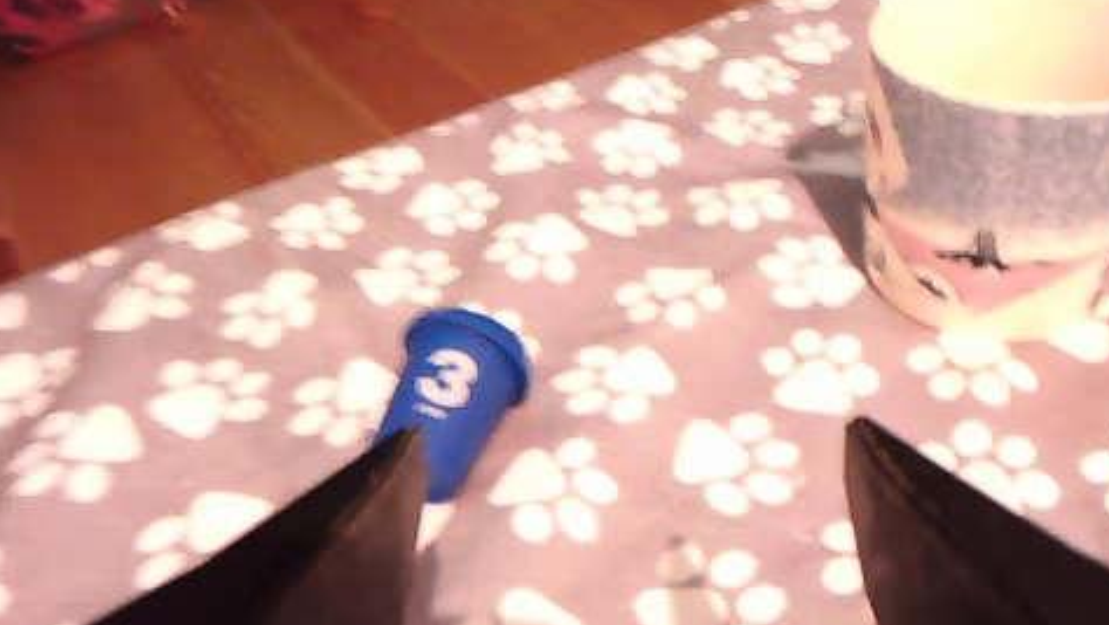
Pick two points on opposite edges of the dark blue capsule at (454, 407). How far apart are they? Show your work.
True size ≈ 2.8 cm
Edges: (400, 370), (493, 434)
Size in the image = sqrt((493 - 400)^2 + (434 - 370)^2) = 113 px
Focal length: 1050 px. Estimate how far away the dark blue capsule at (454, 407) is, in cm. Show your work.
Distance = focal length * true size / size in the image = 1050 * 2.8 / 113 = 26.0 cm
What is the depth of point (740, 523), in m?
0.254
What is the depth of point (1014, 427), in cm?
27.3
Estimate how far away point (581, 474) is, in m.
0.268
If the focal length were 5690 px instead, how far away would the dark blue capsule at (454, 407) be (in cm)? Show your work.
Distance = focal length * true size / size in the image = 5690 * 2.8 / 113 = 141.0 cm
